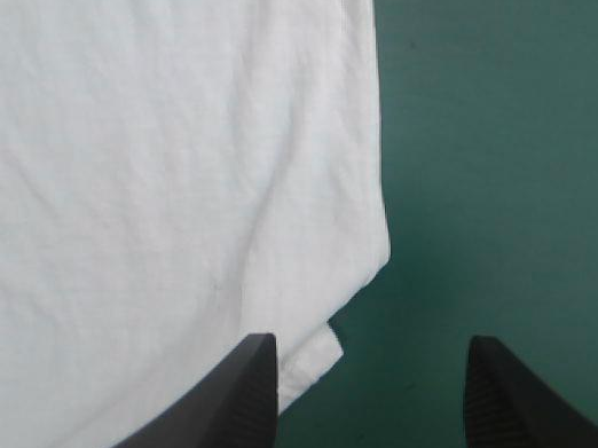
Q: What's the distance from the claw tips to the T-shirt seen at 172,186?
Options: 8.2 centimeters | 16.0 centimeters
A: 16.0 centimeters
